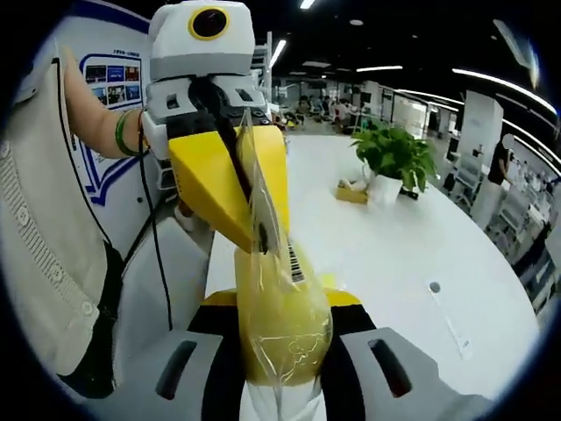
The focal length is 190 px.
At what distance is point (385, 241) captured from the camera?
51.7 cm

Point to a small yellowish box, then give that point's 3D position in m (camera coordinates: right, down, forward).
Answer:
[351, 192], at (0.274, -0.058, 0.685)

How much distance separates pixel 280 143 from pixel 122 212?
78.86 inches

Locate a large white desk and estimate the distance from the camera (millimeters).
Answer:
(394, 254), 468 millimeters

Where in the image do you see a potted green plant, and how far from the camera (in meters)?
(393, 162), 0.533 meters

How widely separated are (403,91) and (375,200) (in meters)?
5.889

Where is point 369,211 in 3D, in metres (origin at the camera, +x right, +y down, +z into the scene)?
(0.336, 0.017, 0.654)

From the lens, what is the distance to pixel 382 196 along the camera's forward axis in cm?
66.8

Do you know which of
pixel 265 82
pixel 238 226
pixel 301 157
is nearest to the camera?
pixel 238 226

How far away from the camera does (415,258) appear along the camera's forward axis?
1.462 ft

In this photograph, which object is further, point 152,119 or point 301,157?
point 301,157

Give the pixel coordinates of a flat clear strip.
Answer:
[449,325]

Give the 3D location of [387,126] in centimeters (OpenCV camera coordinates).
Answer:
(40.4, -31.0, 57.9)

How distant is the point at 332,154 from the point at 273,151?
4.083 feet

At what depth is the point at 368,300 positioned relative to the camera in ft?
1.181

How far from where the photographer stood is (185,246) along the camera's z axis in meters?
0.411

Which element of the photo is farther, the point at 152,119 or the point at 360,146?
the point at 360,146

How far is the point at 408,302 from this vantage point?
0.334 metres

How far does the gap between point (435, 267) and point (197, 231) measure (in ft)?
6.051

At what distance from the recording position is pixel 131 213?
1485 mm

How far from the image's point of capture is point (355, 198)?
692mm
